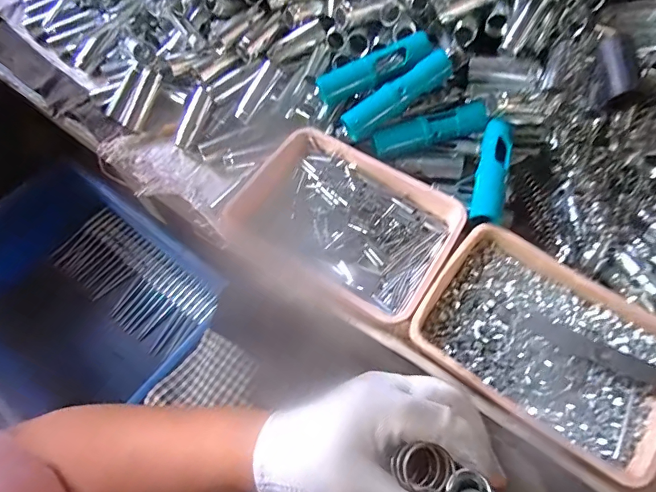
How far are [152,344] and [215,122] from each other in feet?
1.333

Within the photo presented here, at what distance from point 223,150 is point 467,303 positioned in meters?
0.304

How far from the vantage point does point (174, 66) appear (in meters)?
0.487

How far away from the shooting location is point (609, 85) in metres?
0.387

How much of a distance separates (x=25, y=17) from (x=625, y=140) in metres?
0.742

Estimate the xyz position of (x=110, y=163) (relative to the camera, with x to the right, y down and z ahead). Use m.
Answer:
(-0.242, -0.093, 0.496)

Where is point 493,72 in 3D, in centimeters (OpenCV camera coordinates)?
(17.4, -18.3, 44.6)

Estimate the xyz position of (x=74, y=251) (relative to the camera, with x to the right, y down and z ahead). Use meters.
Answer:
(-0.446, 0.011, 0.786)

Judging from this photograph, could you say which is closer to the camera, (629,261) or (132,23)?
(629,261)

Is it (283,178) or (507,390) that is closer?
(507,390)

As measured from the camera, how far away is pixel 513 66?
17.22 inches

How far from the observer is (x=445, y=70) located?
436mm

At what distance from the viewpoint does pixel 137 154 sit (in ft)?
1.615

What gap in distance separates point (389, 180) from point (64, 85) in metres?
0.423

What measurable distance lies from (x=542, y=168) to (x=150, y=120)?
442 mm

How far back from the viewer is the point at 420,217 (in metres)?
0.428

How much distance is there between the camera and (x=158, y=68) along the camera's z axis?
49.3 centimetres

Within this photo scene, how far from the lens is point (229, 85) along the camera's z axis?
495mm

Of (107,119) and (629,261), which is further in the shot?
(107,119)

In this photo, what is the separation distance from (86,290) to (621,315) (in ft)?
2.575

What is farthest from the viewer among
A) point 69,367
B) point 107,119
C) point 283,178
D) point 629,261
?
point 69,367

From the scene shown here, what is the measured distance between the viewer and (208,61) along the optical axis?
0.495m

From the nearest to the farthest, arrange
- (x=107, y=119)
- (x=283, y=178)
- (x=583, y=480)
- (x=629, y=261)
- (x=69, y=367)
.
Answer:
(x=583, y=480)
(x=629, y=261)
(x=283, y=178)
(x=107, y=119)
(x=69, y=367)
